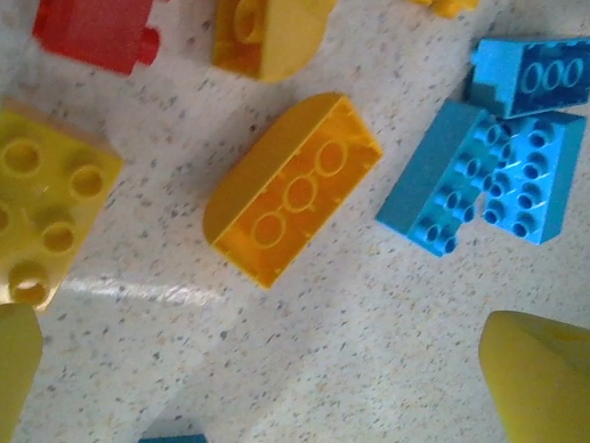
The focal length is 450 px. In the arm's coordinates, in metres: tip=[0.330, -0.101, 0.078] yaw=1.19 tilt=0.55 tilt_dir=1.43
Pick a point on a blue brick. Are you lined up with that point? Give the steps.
Blue brick: at (532, 183)
Spot straight below the gripper: (155, 212)
Offset right in the picture ≈ 0.179 m
Offset up in the picture ≈ -0.017 m, after correcting for the viewing angle (in raw pixels, the point is above the landing spot)
Picture right, in the arm's axes = (cos(yaw), sin(yaw)) = (cos(1.19), sin(1.19)) = (0.372, 0.928)
Picture up, in the arm's axes = (-sin(yaw), cos(yaw)) = (-0.928, 0.372)
Move = offset right × picture right + offset up × picture up = 0.179 × (0.372, 0.928) + (-0.017) × (-0.928, 0.372) = (0.082, 0.160) m
Target = tip + move = (0.330, -0.101) + (0.082, 0.160) = (0.412, 0.059) m
Distance to move = √(0.082² + 0.160²) = 0.180 m
Lined up (within 0.02 m)? 0.180 ≥ 0.02, so no
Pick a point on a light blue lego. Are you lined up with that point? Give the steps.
Light blue lego: at (449, 171)
Spot straight below the gripper: (155, 212)
Offset right in the picture ≈ 0.120 m
Offset up in the picture ≈ -0.001 m
Picture right, in the arm's axes = (cos(yaw), sin(yaw)) = (cos(1.19), sin(1.19)) = (0.372, 0.928)
Picture up, in the arm's axes = (-sin(yaw), cos(yaw)) = (-0.928, 0.372)
Move = offset right × picture right + offset up × picture up = 0.120 × (0.372, 0.928) + (-0.001) × (-0.928, 0.372) = (0.046, 0.111) m
Target = tip + move = (0.330, -0.101) + (0.046, 0.111) = (0.376, 0.010) m
Distance to move = √(0.046² + 0.111²) = 0.120 m
Lined up (within 0.02 m)? 0.120 ≥ 0.02, so no
